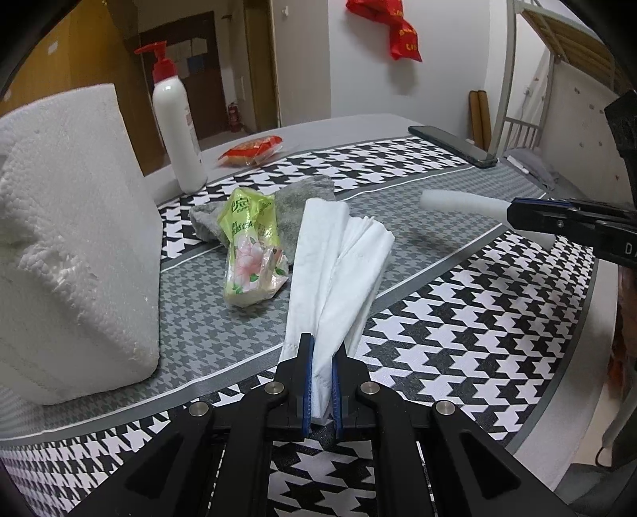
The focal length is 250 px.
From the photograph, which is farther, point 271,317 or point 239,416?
point 271,317

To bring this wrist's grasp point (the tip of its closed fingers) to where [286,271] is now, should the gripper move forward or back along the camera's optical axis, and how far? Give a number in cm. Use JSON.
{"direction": "forward", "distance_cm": 2.6}

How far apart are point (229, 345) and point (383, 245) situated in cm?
10.8

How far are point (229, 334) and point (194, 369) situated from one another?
31 millimetres

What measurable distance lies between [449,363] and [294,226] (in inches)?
5.50

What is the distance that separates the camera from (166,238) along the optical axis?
0.203 meters

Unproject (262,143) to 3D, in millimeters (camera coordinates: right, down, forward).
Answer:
(-74, -172, 276)

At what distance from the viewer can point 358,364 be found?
9.5cm

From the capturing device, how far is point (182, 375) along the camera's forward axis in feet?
0.392

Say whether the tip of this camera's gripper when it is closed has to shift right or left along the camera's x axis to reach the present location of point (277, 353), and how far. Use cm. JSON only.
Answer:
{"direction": "left", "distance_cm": 2.4}

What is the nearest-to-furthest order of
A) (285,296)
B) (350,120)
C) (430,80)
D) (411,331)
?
(411,331) < (285,296) < (350,120) < (430,80)

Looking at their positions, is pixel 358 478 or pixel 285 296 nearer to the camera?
pixel 358 478

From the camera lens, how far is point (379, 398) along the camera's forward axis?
2.84 inches

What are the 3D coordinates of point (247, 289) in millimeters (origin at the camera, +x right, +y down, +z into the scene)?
(-40, 7, 131)

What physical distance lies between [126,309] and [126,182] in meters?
0.103

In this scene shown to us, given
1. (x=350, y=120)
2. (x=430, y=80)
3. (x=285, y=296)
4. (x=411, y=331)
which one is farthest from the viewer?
(x=430, y=80)

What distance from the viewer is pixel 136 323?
4.23 inches

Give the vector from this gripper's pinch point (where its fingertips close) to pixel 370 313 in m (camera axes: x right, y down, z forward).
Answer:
(0.030, -0.013, 0.013)

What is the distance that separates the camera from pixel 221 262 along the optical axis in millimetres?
177

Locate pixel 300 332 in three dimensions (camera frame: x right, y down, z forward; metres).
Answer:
(-0.010, 0.028, 0.121)

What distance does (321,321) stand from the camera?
0.119 metres

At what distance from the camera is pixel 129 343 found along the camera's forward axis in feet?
0.312

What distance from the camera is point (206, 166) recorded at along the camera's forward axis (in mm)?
305

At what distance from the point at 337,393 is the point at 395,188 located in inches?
8.63

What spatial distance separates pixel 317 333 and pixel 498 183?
0.331 metres

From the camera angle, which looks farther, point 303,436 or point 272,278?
point 272,278

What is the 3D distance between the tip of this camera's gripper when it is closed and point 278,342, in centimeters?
2.4
